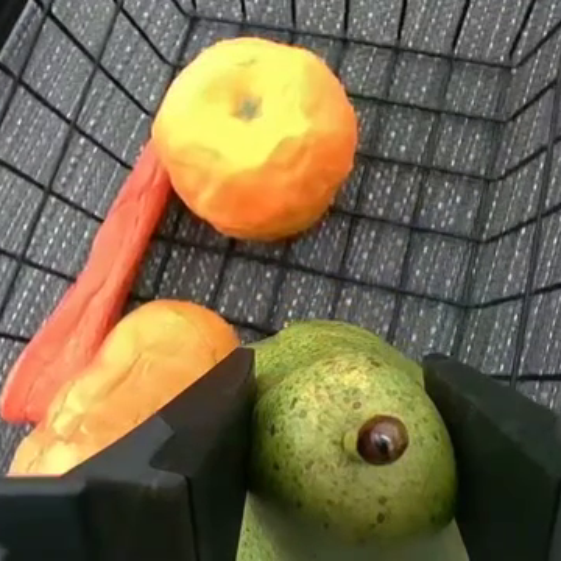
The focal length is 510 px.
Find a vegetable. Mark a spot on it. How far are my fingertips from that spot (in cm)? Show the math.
Where the fingertips would meet: at (342, 373), depth: about 11.0 cm
Vegetable: at (61, 349), depth: about 19.3 cm
Forward = object depth - fingertip depth = 19.3 - 11.0 = 8.3 cm
Right of the fingertips: about -10.0 cm
Down from the fingertips: about 0.6 cm
Distance = sqrt(forward^2 + right^2 + down^2) = sqrt(8.3^2 + (-10.0)^2 + 0.6^2) = 13.0 cm
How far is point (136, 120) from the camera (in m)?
0.246
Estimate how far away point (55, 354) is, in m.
0.195
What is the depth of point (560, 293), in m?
0.208
